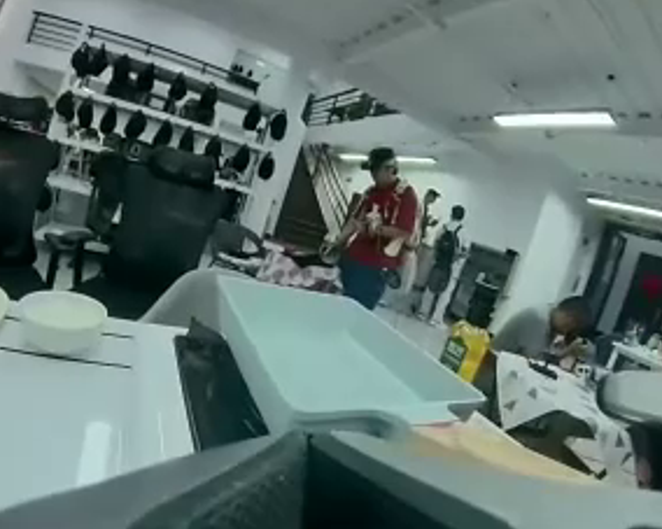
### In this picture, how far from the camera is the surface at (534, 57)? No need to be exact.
about 2.6 m

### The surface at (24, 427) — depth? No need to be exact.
about 0.2 m

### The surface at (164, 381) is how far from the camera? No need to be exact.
about 0.2 m

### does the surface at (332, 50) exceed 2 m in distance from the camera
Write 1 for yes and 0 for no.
1

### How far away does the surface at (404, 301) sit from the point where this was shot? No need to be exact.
about 4.4 m

